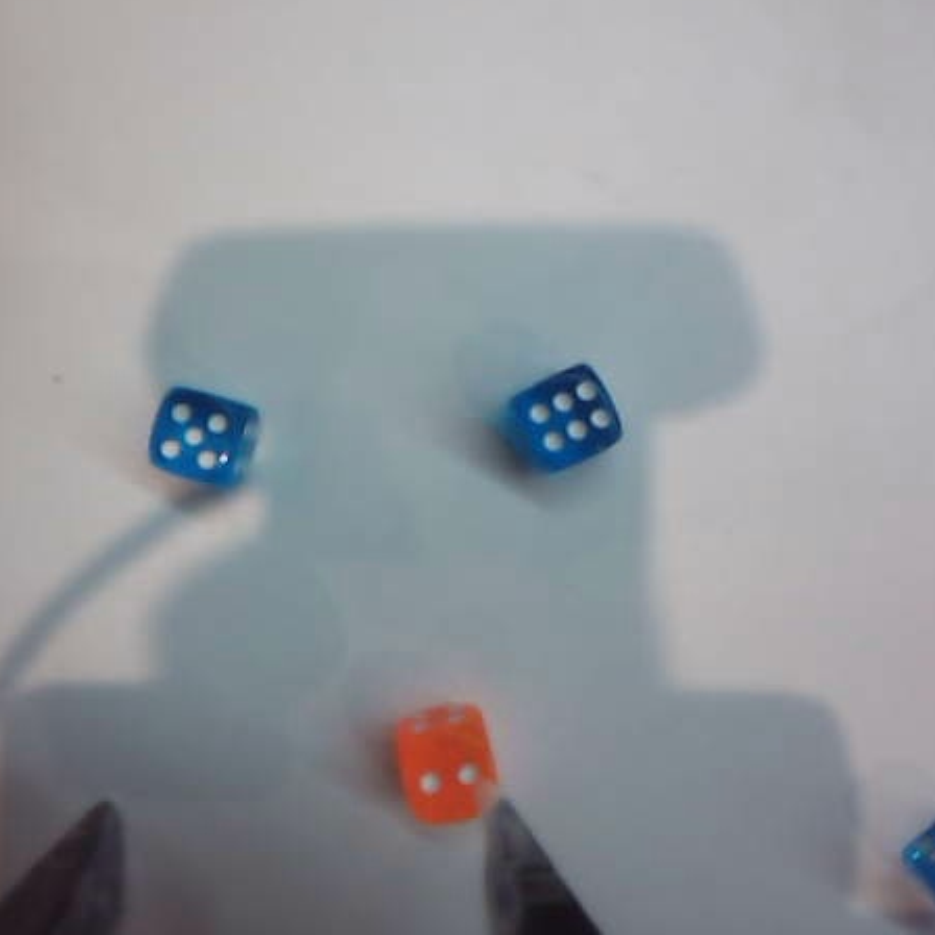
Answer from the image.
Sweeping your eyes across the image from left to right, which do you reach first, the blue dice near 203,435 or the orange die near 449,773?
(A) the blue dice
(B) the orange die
(A)
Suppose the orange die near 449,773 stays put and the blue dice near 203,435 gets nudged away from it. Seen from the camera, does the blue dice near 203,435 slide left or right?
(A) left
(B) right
(A)
